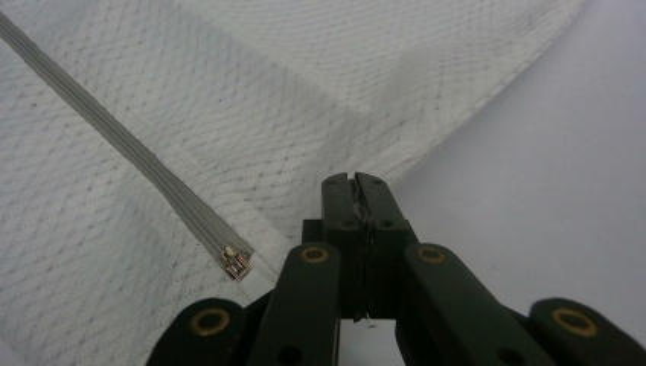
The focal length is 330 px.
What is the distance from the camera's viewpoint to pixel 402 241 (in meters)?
0.08

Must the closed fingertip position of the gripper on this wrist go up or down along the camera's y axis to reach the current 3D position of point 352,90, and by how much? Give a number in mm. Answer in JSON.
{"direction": "up", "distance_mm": 54}

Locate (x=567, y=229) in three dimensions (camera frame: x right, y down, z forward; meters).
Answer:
(0.107, 0.021, 0.144)

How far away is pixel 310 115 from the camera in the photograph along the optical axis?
0.546 feet

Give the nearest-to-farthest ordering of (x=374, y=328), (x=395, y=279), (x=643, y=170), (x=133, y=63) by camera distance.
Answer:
(x=395, y=279)
(x=374, y=328)
(x=643, y=170)
(x=133, y=63)

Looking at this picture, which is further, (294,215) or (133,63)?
(133,63)

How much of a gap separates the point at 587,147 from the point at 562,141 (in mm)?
11

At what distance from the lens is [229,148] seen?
15.9cm

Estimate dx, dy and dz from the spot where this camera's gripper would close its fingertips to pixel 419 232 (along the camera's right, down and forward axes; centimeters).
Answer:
(3.4, 1.5, 3.2)

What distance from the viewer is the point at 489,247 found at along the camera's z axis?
0.465 feet

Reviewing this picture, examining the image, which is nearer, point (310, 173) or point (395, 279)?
point (395, 279)

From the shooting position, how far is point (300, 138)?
0.16m

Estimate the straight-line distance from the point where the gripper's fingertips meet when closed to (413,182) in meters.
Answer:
0.05

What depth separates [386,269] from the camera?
78mm

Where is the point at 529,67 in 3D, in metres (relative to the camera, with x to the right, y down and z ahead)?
(0.113, -0.062, 0.179)

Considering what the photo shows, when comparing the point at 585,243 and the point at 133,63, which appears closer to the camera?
the point at 585,243

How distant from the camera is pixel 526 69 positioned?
0.18 metres

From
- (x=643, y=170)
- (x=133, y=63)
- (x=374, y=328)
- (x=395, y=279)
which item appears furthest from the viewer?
(x=133, y=63)

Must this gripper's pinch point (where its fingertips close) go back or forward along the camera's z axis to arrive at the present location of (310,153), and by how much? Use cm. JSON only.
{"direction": "forward", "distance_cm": 4.2}

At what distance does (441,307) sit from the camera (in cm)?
5.6

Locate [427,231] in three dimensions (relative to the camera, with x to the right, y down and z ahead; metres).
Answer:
(0.046, 0.021, 0.145)

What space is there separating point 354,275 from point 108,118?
0.16 m

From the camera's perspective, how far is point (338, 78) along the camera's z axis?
0.584 feet

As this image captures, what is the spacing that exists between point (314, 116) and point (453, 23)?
10.4 cm

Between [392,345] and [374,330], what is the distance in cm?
1.0

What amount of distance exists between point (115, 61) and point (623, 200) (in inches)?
10.34

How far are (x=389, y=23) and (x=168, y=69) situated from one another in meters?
0.13
